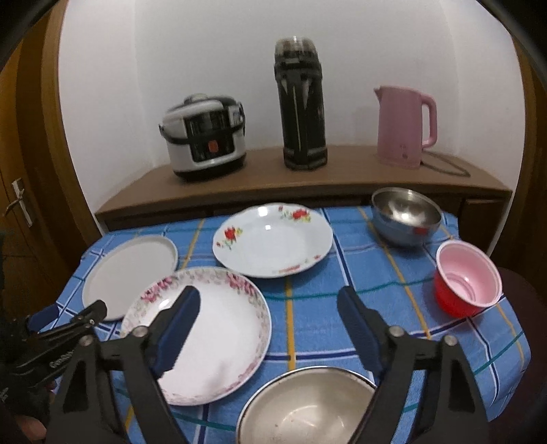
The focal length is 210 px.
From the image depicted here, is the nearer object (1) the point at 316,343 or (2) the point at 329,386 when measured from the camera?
(2) the point at 329,386

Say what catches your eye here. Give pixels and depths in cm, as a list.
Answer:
- red-rose deep plate [273, 239]: 33.7 cm
- plain grey plate [128, 275]: 29.8 cm
- pink kettle [403, 126]: 41.2 cm
- rice cooker [204, 136]: 42.4 cm
- pink-flowered deep plate [218, 337]: 20.2 cm
- tall black thermos [303, 106]: 38.2 cm

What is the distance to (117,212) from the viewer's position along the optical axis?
455 mm

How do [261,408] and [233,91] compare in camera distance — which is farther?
[233,91]

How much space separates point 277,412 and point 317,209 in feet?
1.16

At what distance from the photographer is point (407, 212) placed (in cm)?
31.0

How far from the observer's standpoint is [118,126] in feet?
1.70

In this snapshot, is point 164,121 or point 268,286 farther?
point 164,121

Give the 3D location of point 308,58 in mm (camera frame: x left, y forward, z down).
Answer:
(-91, 329, -380)

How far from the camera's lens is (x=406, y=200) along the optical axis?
313mm

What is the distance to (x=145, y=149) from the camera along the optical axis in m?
0.70

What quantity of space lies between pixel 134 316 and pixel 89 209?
43.9cm

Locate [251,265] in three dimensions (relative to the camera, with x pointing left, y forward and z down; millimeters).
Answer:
(21, 288, 44)

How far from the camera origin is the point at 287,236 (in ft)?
1.11

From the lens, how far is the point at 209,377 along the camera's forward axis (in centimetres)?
16.4

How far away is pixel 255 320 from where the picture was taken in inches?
8.23

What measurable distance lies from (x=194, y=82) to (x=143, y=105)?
240 millimetres

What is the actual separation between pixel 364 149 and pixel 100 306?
2.629 ft
